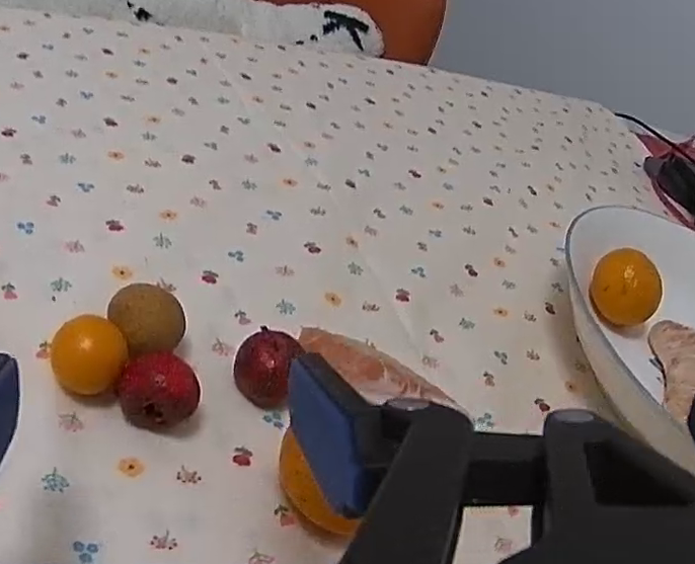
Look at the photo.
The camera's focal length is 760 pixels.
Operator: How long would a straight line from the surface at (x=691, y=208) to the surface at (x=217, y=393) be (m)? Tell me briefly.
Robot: The 3D distance between the surface at (x=691, y=208) and the surface at (x=217, y=393) comes to 0.460 m.
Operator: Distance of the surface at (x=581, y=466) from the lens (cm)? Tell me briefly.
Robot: From the lens, the surface at (x=581, y=466) is about 9.0 cm away.
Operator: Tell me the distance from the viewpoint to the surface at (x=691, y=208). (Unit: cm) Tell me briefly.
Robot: Along the camera's viewing axis, the surface at (x=691, y=208) is 56.6 cm out.
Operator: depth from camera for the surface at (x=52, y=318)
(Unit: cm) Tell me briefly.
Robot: The z-distance from the camera to the surface at (x=52, y=318) is 24.8 cm.
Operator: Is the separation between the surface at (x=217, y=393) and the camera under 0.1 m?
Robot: no
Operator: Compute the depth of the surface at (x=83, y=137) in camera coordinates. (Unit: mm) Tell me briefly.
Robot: The distance between the lens and the surface at (x=83, y=137) is 340 mm.
